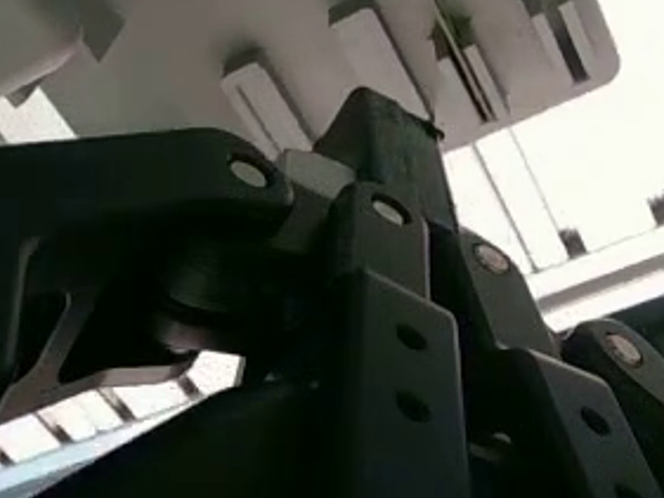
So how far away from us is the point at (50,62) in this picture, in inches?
approximately 8.5 inches

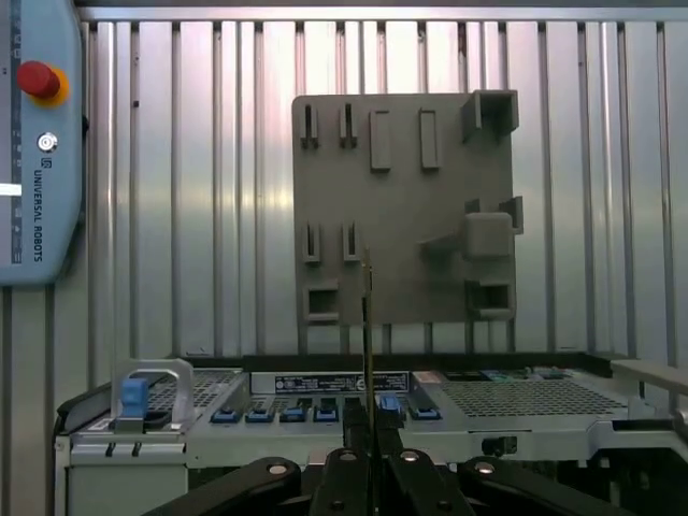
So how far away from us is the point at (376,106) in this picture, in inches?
approximately 15.7 inches

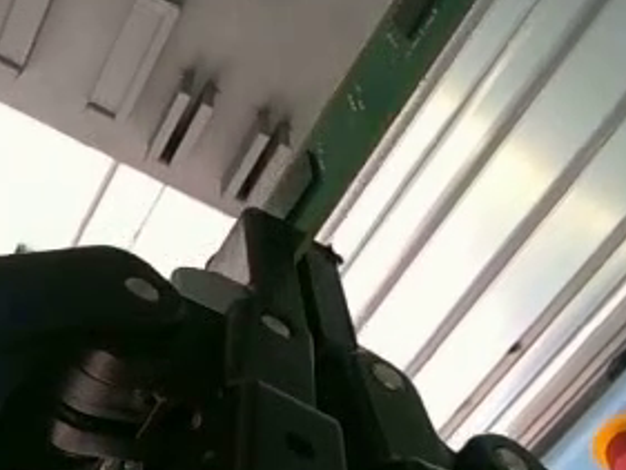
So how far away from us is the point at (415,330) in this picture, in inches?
approximately 17.6 inches

